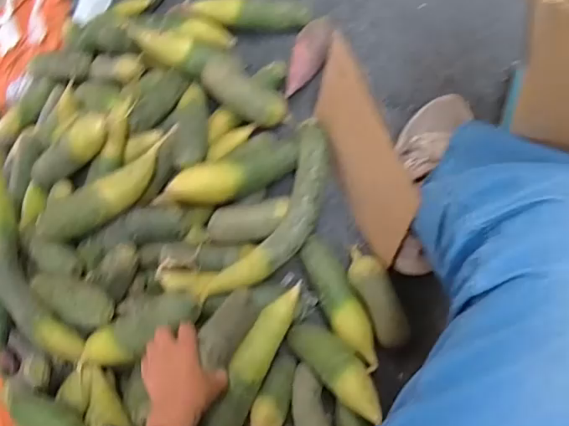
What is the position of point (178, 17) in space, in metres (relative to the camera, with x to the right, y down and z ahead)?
(-0.208, -0.333, 0.845)

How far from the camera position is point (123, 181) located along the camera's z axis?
0.706 m

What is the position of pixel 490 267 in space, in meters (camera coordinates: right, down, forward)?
(0.117, 0.030, 0.274)

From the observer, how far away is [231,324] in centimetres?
63.3

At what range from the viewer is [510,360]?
9.61 inches

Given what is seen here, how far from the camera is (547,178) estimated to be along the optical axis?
0.898 feet

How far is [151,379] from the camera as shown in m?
0.544

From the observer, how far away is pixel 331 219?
2.459 feet

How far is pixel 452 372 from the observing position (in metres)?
0.280

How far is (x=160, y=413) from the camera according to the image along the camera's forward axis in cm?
49.6

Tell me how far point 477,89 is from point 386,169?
0.829 feet

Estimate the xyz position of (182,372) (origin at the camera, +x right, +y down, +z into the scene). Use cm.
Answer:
(-11.8, 16.0, 53.4)

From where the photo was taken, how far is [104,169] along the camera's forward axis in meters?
0.775
